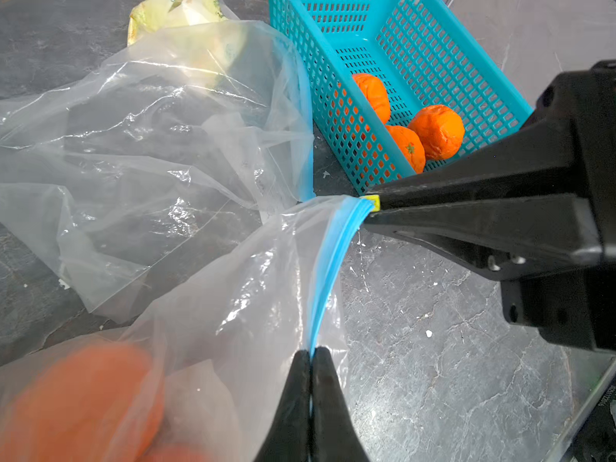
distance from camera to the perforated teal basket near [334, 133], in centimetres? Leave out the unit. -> 29.8
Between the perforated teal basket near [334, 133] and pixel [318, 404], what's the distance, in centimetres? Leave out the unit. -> 27.4
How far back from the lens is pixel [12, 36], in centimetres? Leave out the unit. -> 25.7
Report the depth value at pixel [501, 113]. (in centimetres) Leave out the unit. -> 34.4
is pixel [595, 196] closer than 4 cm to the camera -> no
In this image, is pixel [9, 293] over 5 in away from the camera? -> yes
